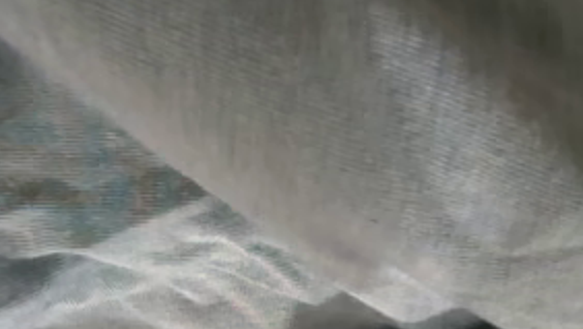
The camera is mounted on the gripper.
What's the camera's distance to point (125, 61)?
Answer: From the lens, point (125, 61) is about 0.097 m away.
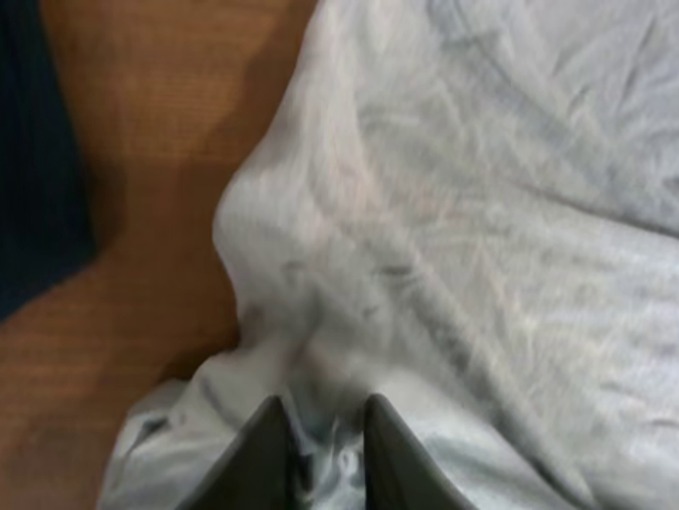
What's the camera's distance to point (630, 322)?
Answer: From the lens, point (630, 322) is about 0.204 m away.
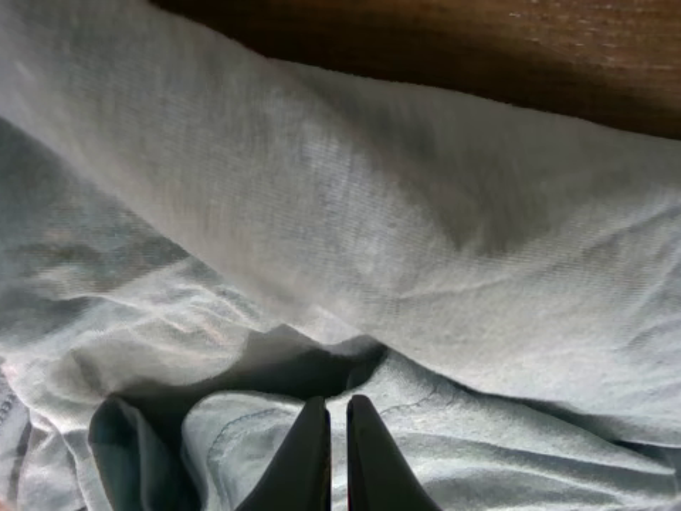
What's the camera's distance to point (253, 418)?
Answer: From the lens, point (253, 418) is about 0.134 m away.
